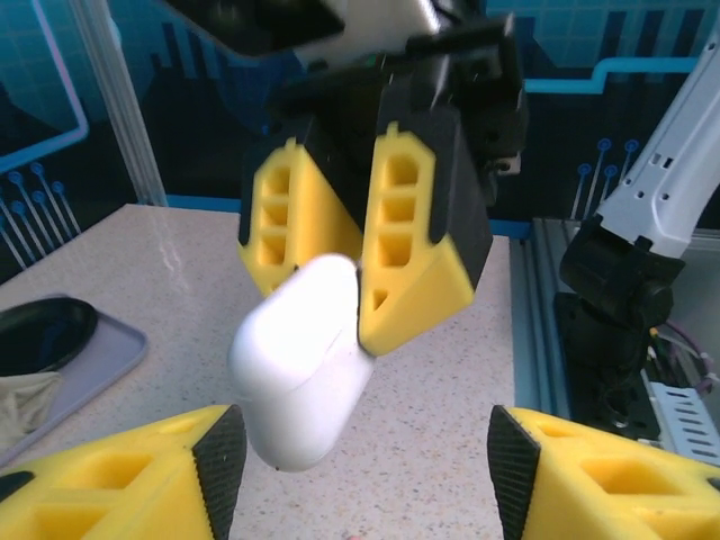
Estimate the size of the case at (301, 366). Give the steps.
Physical size ≈ 4.5 cm
Opposite edges: (286, 281), (318, 460)
Apparent size = √((318 − 286)² + (460 − 281)²) = 182 px
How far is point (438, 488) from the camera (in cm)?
35.2
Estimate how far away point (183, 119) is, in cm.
79.1
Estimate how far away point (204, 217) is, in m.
0.774
